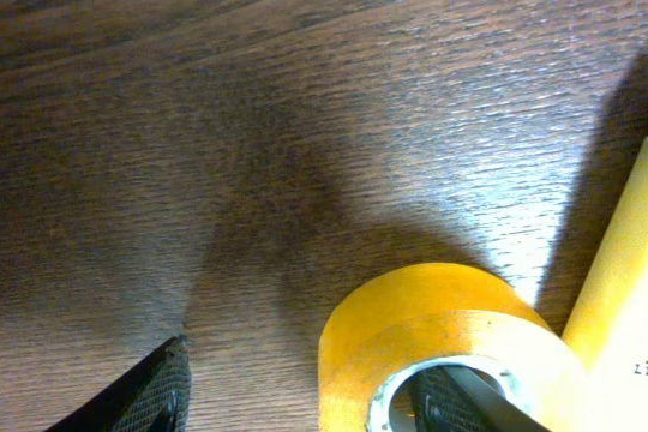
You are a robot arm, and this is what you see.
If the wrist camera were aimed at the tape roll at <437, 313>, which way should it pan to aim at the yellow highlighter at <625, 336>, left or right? right
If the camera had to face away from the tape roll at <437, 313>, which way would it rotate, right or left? left
